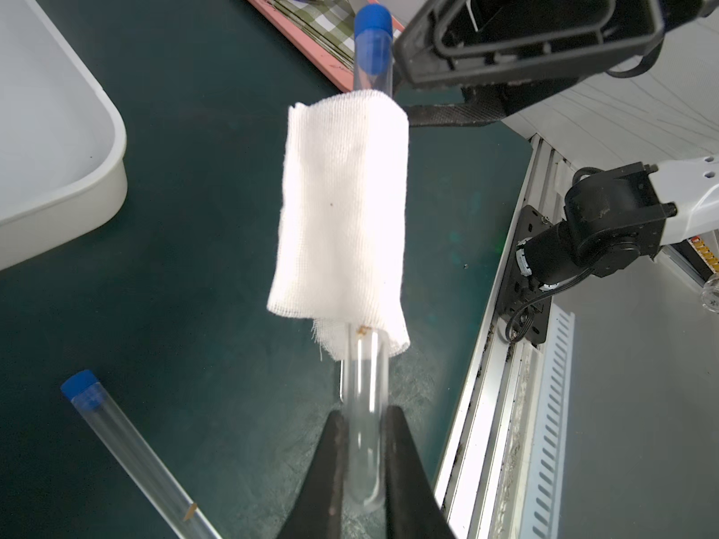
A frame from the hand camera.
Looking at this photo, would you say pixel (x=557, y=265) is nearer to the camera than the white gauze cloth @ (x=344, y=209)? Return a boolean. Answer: False
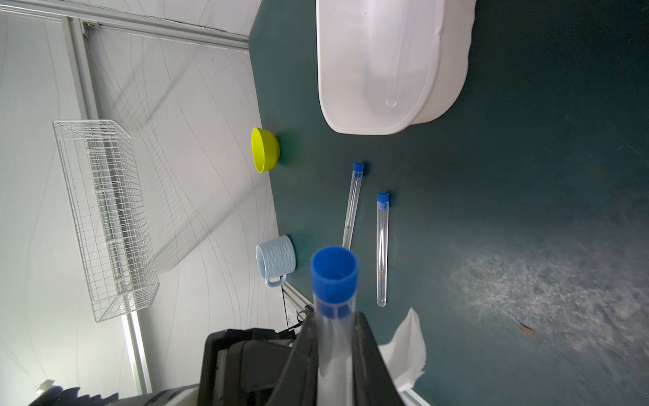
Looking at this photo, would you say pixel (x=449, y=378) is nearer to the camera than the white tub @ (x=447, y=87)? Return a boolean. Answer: False
